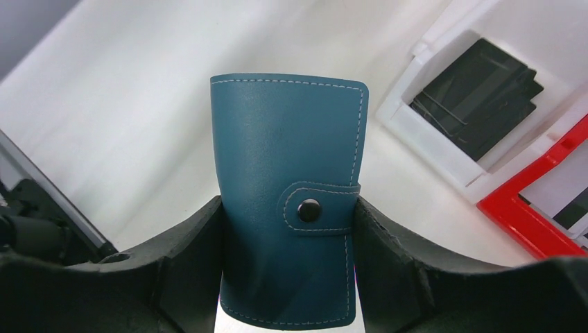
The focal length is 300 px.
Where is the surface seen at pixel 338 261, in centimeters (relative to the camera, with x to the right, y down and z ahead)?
(1.9, 3.9, 12.4)

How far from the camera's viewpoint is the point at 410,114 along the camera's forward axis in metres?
0.272

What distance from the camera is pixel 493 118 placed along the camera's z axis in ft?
0.927

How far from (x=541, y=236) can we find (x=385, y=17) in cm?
28.0

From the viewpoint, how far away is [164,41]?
1.338 ft

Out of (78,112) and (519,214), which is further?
(78,112)

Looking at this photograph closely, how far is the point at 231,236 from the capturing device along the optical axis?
12.5cm

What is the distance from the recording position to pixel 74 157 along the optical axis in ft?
1.237

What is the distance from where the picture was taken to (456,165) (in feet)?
0.848

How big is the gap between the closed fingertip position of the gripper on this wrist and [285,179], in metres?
0.033

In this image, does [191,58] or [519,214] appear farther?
[191,58]

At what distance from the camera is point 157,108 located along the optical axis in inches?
14.83

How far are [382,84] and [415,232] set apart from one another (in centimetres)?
16.2

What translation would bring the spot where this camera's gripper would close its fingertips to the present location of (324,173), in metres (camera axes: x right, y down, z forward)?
(0.014, -0.014, -0.029)

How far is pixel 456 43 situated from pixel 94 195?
419 mm

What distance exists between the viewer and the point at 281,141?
11.8 cm

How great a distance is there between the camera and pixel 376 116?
1.064 ft

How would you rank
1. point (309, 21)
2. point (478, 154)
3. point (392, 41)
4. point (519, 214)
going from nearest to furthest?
point (519, 214) → point (478, 154) → point (392, 41) → point (309, 21)

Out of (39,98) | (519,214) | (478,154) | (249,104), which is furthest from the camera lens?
(39,98)

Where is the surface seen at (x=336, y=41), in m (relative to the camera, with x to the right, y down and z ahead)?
(0.053, -0.151, 0.361)

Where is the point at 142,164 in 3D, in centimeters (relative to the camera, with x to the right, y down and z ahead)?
(-17.9, -0.4, 35.7)

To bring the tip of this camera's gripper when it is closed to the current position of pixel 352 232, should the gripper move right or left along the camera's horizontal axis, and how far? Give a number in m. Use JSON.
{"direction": "right", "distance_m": 0.027}

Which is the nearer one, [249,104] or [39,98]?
[249,104]

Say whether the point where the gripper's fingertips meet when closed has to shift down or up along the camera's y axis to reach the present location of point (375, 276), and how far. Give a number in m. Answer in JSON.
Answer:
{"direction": "down", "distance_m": 0.021}

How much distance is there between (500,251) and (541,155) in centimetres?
10.0
